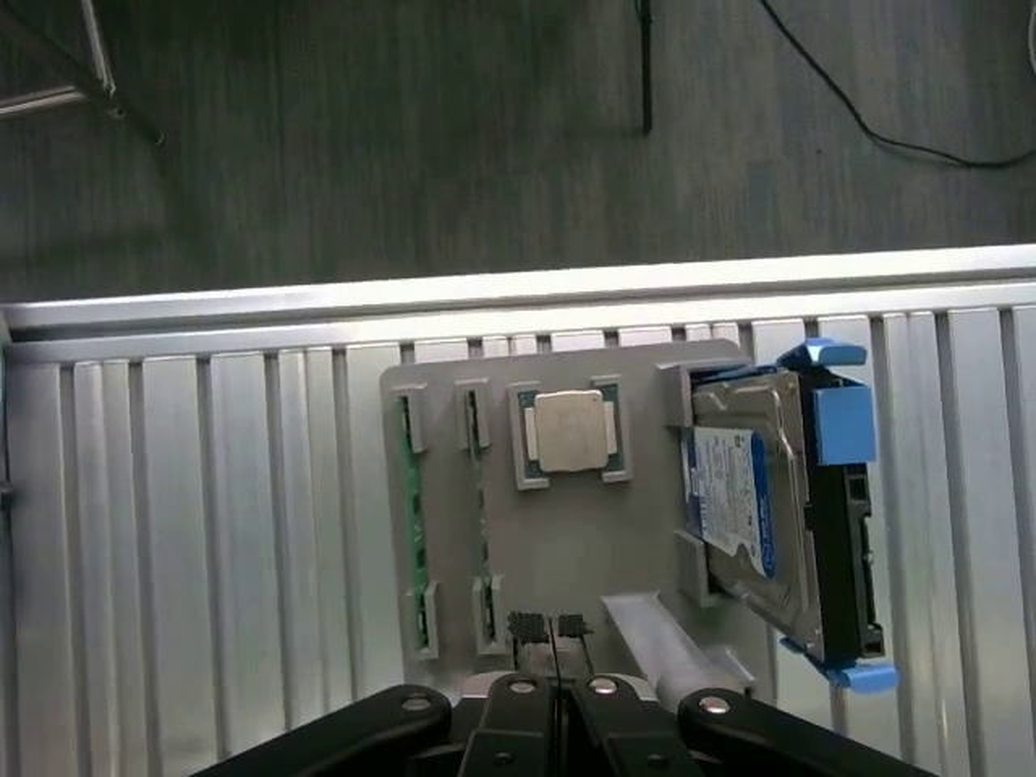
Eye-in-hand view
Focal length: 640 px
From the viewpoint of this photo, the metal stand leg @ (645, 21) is 43.3 in away.
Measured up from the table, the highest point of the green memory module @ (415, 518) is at 1.2 in.
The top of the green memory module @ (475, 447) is 1.2 in above the table.
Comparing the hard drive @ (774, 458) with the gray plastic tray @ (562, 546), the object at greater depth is the gray plastic tray.
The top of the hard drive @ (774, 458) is 6.3 in above the table.
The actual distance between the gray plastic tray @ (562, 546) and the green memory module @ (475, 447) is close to 3.1 in.
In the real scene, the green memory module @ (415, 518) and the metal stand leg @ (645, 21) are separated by 42.5 in, point to point.
